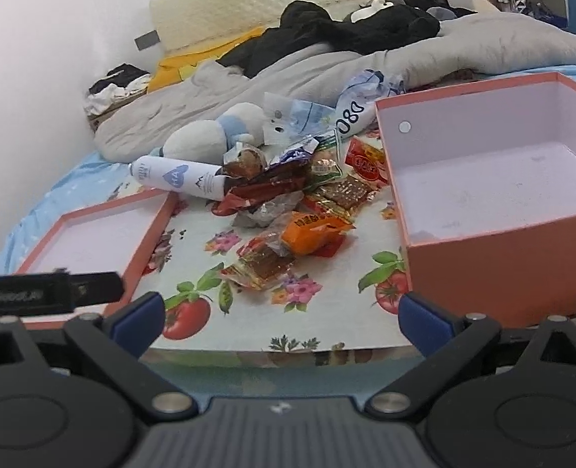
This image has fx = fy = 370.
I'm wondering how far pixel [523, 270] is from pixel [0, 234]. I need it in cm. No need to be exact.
172 centimeters
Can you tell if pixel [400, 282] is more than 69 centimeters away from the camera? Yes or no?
No
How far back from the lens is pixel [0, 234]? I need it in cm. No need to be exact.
125 centimeters
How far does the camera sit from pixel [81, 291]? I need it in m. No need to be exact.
0.17 meters
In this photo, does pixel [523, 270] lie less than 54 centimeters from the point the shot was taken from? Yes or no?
Yes
